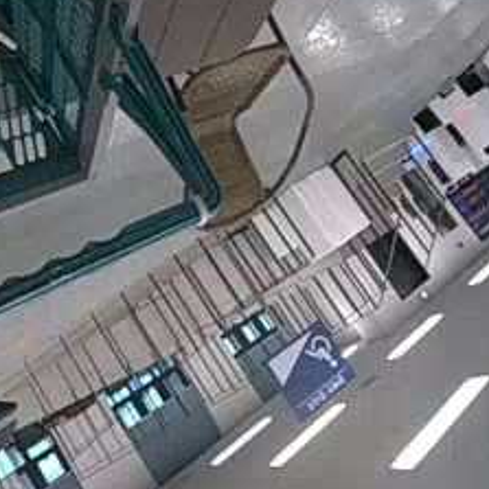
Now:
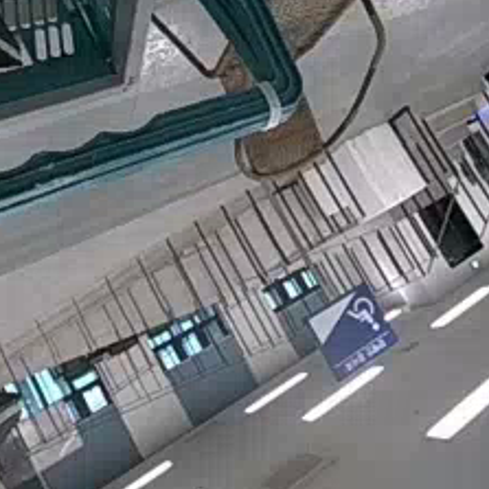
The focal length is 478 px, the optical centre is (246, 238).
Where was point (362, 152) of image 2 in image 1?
[307, 195]
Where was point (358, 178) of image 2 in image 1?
[306, 220]
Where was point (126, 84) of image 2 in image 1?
[89, 179]
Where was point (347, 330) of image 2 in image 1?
[306, 369]
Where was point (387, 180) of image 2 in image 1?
[332, 220]
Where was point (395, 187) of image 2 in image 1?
[341, 226]
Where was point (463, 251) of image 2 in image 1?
[411, 282]
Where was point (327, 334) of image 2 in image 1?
[287, 375]
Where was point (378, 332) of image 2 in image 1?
[336, 368]
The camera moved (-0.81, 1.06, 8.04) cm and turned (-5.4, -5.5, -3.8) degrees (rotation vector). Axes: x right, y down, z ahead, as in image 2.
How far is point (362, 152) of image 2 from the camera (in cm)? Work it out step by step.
Same point in image 1: (307, 195)
Lens distortion: small
Without the rotation = (307, 195) rotated by (5.4, 5.5, 3.8) degrees = (360, 154)
Shift in x = 360 - 362 = -2 px, too small to triangulate
Depth by eye ≈ 505.0 cm
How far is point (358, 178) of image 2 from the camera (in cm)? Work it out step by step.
Same point in image 1: (306, 220)
Lens distortion: small
Without the rotation = (306, 220) rotated by (5.4, 5.5, 3.8) degrees = (357, 180)
Shift in y = 180 - 178 = 2 px, too small to triangulate
Depth by eye ≈ 499.6 cm
